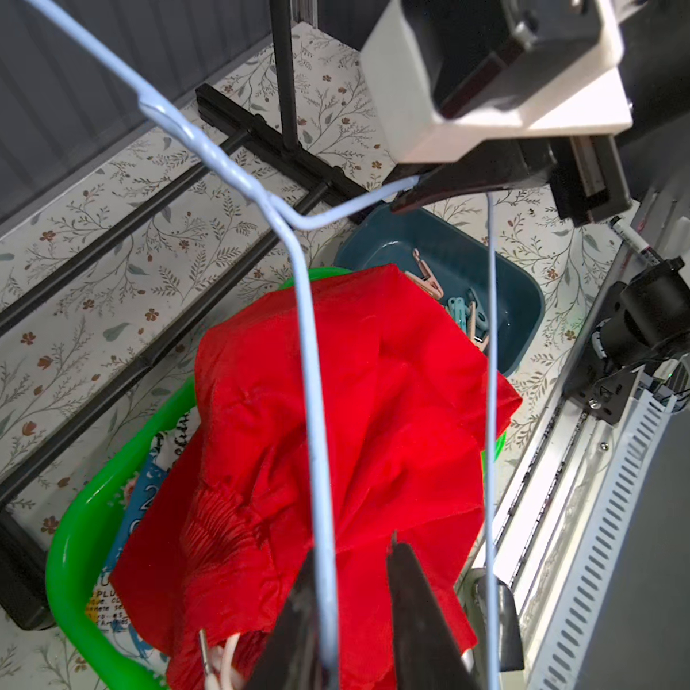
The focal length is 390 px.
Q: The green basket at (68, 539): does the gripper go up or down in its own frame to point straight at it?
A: Move the gripper down.
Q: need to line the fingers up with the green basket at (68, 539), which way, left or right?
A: For the green basket at (68, 539), it's left.
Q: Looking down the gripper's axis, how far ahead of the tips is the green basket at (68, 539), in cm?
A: 14.5 cm from the fingertips.
